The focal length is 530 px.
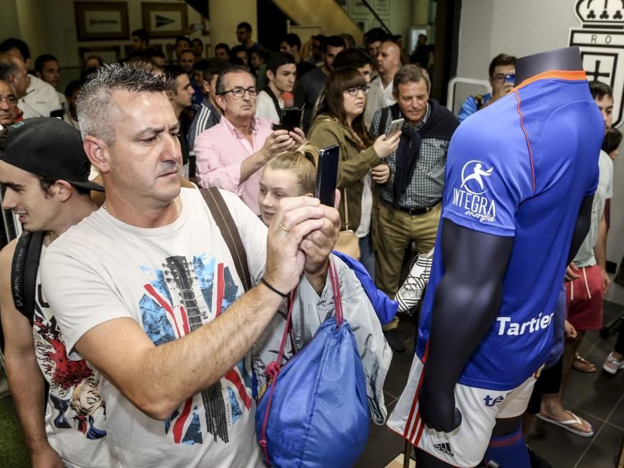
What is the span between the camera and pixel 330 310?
4.15 feet

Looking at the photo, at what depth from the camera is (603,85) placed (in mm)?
2820

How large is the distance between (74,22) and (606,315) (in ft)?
32.2

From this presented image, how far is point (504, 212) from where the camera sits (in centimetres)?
133

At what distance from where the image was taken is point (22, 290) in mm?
1475

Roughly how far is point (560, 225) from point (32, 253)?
58.6 inches

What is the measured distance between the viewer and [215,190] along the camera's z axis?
141 cm

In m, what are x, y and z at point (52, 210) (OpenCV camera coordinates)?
(-0.76, -0.07, 1.55)

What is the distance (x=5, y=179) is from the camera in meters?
1.54

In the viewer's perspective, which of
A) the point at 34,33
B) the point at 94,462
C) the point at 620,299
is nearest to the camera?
the point at 94,462

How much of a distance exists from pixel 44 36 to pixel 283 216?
995 centimetres

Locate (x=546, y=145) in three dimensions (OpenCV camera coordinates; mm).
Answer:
(592, -223, 1342)

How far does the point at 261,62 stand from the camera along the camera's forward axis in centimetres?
740

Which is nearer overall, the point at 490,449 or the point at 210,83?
the point at 490,449

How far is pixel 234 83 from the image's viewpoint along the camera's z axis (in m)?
3.06

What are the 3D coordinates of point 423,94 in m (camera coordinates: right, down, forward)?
(0.71, -0.89, 3.38)

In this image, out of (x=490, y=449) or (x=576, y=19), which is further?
(x=576, y=19)

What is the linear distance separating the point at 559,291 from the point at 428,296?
0.38 m

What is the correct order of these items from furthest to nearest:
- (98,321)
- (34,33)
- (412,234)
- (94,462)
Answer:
(34,33), (412,234), (94,462), (98,321)

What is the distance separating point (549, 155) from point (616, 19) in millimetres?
3203

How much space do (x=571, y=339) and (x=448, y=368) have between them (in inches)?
62.7

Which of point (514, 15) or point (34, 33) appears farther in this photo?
point (34, 33)

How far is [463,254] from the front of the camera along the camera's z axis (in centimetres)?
137
